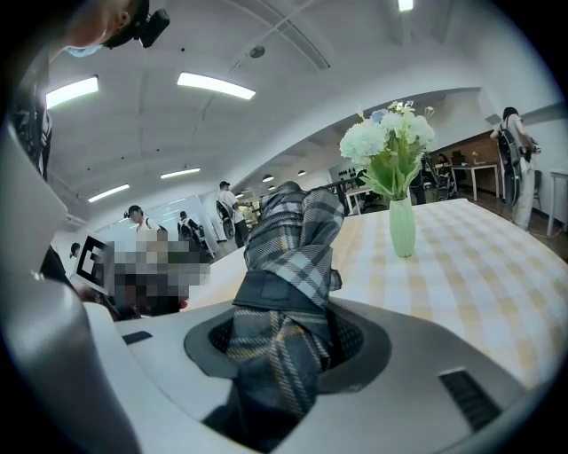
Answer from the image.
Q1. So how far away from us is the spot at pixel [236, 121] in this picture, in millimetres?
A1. 3372mm

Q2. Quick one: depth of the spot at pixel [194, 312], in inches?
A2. 2.8in

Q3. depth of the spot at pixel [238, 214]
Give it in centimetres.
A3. 280.6cm

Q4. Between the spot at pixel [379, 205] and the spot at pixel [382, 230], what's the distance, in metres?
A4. 4.330m

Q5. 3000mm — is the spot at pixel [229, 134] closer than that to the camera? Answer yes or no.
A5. no

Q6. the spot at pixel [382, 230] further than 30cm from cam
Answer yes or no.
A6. yes

